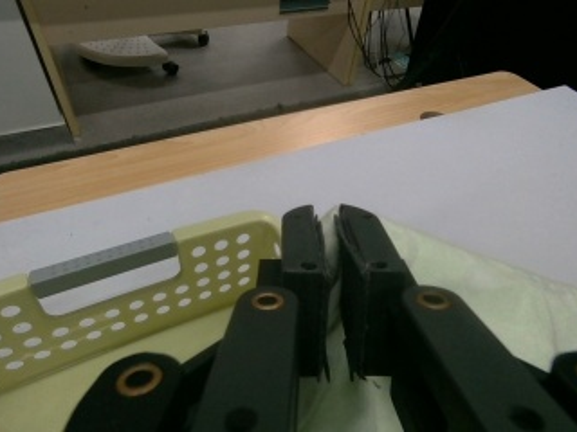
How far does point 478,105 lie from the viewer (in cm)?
59.4

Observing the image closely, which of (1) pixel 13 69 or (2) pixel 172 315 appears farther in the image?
(1) pixel 13 69

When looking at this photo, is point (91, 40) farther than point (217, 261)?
Yes

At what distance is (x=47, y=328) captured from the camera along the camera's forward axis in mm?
228

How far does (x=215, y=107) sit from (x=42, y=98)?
1.967 feet

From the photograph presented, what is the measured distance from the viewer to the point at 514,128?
519 millimetres

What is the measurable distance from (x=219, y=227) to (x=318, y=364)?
17.7 cm

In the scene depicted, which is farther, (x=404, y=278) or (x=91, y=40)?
(x=91, y=40)

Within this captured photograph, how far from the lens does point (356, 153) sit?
448 mm

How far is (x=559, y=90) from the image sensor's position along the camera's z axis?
61.0cm

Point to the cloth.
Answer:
[482,288]

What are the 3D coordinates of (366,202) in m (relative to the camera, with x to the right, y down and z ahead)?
(0.079, -0.014, 0.396)

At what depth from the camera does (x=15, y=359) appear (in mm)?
230

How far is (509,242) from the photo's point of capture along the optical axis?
376 millimetres

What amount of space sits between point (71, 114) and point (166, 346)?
128.2 cm

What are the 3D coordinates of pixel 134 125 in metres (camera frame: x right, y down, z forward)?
(-0.569, -0.335, 1.437)

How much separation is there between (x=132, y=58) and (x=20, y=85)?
0.54m

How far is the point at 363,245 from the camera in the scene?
0.09 meters
